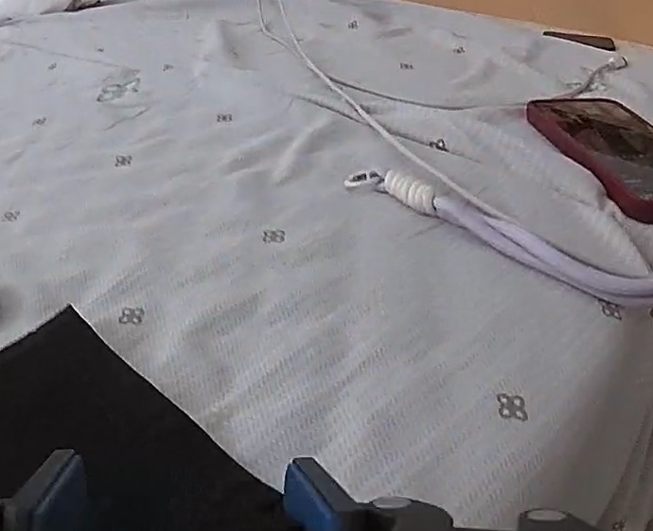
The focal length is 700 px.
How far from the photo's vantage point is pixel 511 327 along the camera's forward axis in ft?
0.913

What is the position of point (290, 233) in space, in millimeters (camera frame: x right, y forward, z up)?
(-18, 347, 16)

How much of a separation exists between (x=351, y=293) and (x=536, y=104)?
0.253m

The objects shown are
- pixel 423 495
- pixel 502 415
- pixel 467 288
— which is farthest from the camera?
pixel 467 288

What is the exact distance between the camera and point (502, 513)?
8.06 inches

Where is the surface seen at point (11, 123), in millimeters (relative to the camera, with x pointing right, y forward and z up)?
(-260, 543, 122)

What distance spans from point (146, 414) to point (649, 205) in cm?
27.6

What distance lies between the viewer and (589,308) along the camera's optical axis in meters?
0.289

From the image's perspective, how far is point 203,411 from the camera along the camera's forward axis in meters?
0.249

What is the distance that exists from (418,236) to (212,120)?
0.212m

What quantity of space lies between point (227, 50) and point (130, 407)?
460 mm

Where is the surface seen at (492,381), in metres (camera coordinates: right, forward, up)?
(0.062, 0.253, -0.042)

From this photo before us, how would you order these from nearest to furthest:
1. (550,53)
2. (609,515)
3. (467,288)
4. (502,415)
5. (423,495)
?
1. (423,495)
2. (502,415)
3. (467,288)
4. (609,515)
5. (550,53)

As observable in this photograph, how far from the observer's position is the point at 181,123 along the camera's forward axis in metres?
0.490

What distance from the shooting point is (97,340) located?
27.8 centimetres

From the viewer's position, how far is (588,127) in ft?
1.436

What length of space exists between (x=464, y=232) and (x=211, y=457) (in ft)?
0.576

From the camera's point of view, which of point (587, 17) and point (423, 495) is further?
point (587, 17)

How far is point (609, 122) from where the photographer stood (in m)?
0.448

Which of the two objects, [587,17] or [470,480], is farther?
[587,17]

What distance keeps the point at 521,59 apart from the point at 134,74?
0.347 meters

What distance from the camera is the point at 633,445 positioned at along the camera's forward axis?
305 millimetres

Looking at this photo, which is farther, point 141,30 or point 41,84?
point 141,30
